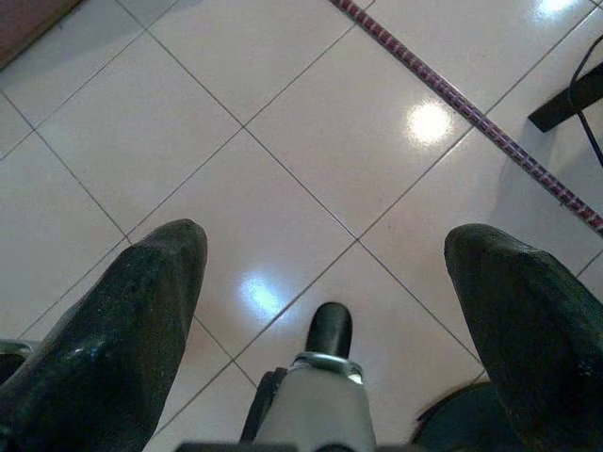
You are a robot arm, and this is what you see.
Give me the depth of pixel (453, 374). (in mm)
About 598 millimetres
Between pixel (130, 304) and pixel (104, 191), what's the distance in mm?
About 732 millimetres
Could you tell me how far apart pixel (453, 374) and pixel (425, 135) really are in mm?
About 402 millimetres
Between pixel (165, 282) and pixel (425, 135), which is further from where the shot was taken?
Pixel (425, 135)
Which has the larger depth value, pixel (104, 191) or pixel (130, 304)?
Pixel (104, 191)
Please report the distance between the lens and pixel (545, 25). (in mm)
About 663 millimetres
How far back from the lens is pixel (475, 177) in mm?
About 640 millimetres
